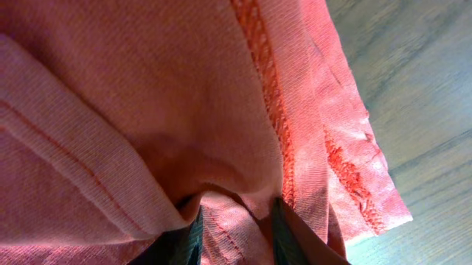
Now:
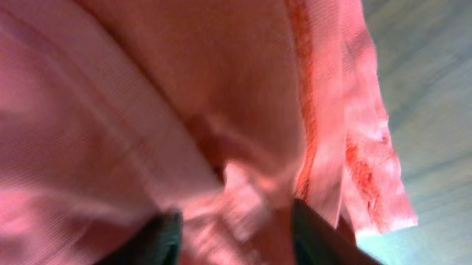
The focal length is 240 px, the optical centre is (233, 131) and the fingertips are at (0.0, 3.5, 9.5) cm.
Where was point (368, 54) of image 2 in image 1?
[335, 47]
